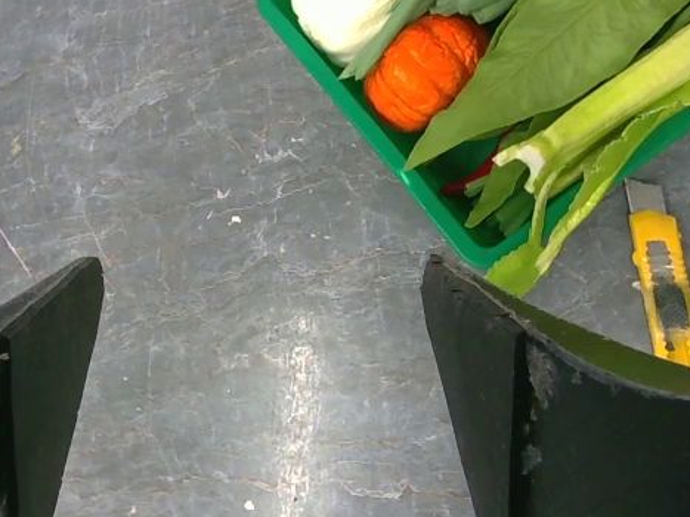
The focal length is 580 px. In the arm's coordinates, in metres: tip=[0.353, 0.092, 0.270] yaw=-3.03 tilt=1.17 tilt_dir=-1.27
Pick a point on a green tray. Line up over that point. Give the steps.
Green tray: at (480, 244)
Going straight down, the gripper lands at: (424, 313)
Offset right in the picture ~ 0.042 m
Offset up in the picture ~ 0.033 m
Picture right, in the arm's axes = (cos(yaw), sin(yaw)) = (cos(-3.03), sin(-3.03)) = (-0.994, -0.111)
Picture up, in the arm's axes = (-sin(yaw), cos(yaw)) = (0.111, -0.994)
Move = offset right * picture right + offset up * picture up = 0.042 * (-0.994, -0.111) + 0.033 * (0.111, -0.994) = (-0.038, -0.037) m
Target = tip + move = (0.353, 0.092) + (-0.038, -0.037) = (0.315, 0.055) m
Distance to move = sqrt((-0.038)**2 + (-0.037)**2) = 0.053 m
Lined up before moving (within 0.02 m)? 0.053 >= 0.02, so no
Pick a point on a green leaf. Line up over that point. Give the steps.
Green leaf: at (582, 25)
Going straight down, the gripper lands at: (424, 313)
Offset right in the picture ~ 0.104 m
Offset up in the picture ~ 0.135 m
Picture right, in the arm's axes = (cos(yaw), sin(yaw)) = (cos(-3.03), sin(-3.03)) = (-0.994, -0.111)
Picture up, in the arm's axes = (-sin(yaw), cos(yaw)) = (0.111, -0.994)
Move = offset right * picture right + offset up * picture up = 0.104 * (-0.994, -0.111) + 0.135 * (0.111, -0.994) = (-0.088, -0.146) m
Target = tip + move = (0.353, 0.092) + (-0.088, -0.146) = (0.265, -0.054) m
Distance to move = sqrt((-0.088)**2 + (-0.146)**2) = 0.170 m
Lined up before moving (within 0.02 m)? 0.170 >= 0.02, so no
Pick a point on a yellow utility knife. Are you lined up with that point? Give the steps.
Yellow utility knife: at (671, 313)
Going straight down, the gripper lands at: (424, 313)
Offset right in the picture ~ 0.134 m
Offset up in the picture ~ -0.006 m
Picture right, in the arm's axes = (cos(yaw), sin(yaw)) = (cos(-3.03), sin(-3.03)) = (-0.994, -0.111)
Picture up, in the arm's axes = (-sin(yaw), cos(yaw)) = (0.111, -0.994)
Move = offset right * picture right + offset up * picture up = 0.134 * (-0.994, -0.111) + (-0.006) * (0.111, -0.994) = (-0.134, -0.009) m
Target = tip + move = (0.353, 0.092) + (-0.134, -0.009) = (0.219, 0.083) m
Distance to move = sqrt((-0.134)**2 + (-0.009)**2) = 0.134 m
Lined up (within 0.02 m)? 0.134 >= 0.02, so no
